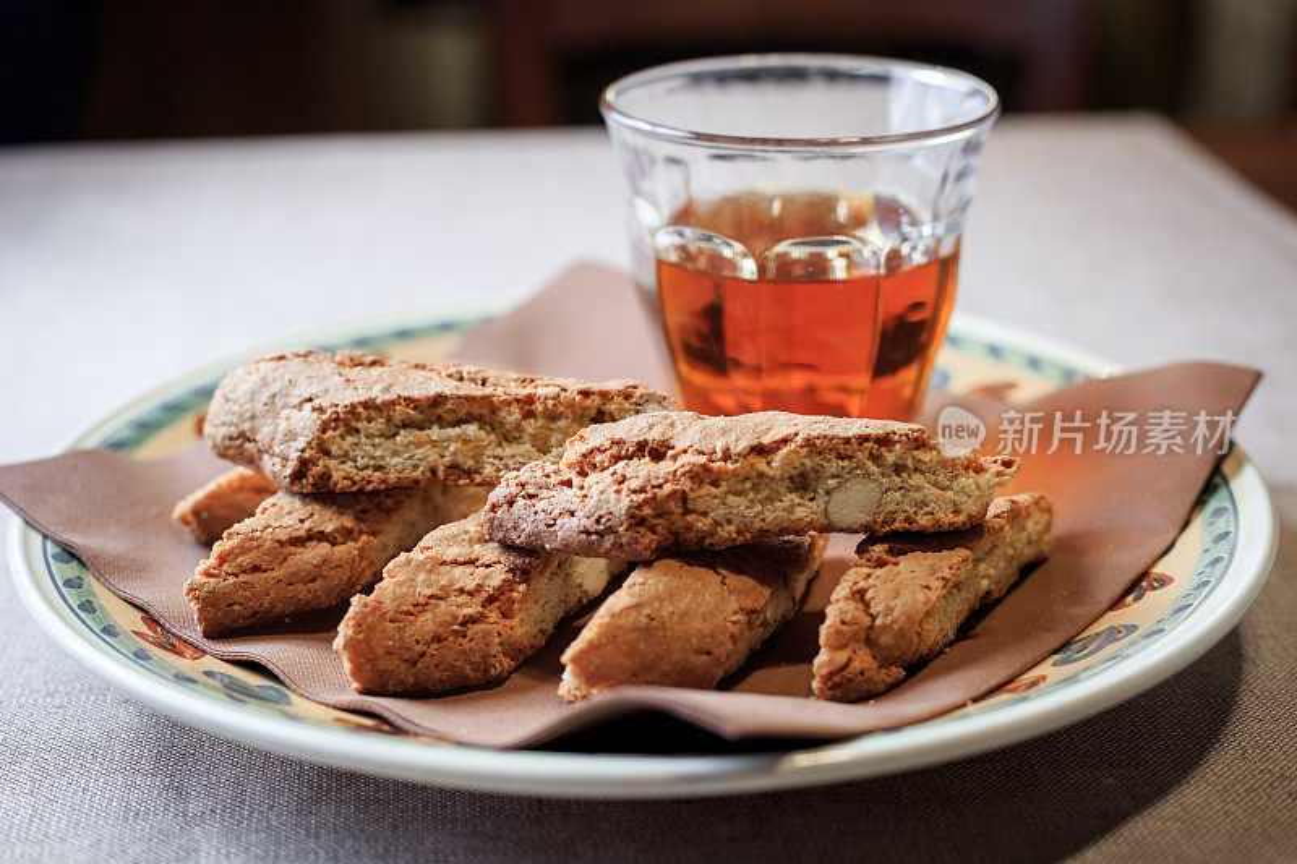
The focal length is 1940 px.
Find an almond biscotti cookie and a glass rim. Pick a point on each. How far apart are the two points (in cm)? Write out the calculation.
Almond biscotti cookie: at (738, 485), depth ≈ 32.0 cm
Glass rim: at (796, 62), depth ≈ 43.1 cm
Difference across the image ≈ 9.3 cm
Depth difference = 43.1 - 32.0 = 11.1 cm
Total distance = sqrt(difference across the image^2 + depth difference^2) = sqrt(9.3^2 + 11.1^2) = 14.5 cm
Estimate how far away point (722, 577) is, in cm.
31.9
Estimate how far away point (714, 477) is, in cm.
31.8
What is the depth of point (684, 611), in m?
0.31
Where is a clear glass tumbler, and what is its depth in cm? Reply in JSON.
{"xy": [800, 222], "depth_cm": 38.7}
